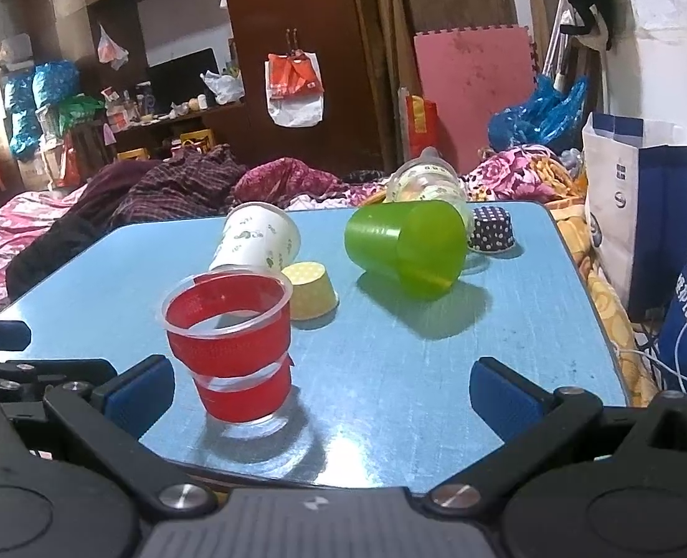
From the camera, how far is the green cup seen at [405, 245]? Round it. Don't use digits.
Thirty-two centimetres.

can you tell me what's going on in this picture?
a gripper is reaching toward several cups on a light blue table in a cluttered room with piles of fabric and hanging bags behind it.

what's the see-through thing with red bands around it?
it's a clear plastic cup with red bands.

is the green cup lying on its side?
yes, the green cup is lying on its side.

